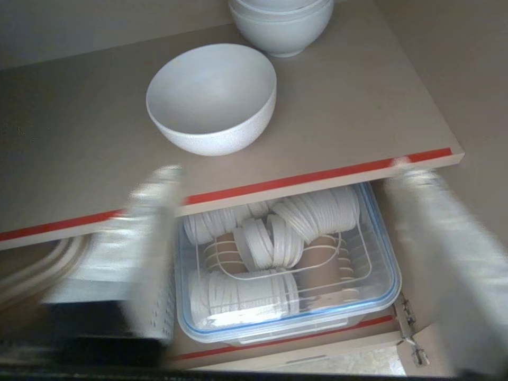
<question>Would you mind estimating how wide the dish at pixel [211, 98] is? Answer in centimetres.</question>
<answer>11.8 centimetres</answer>
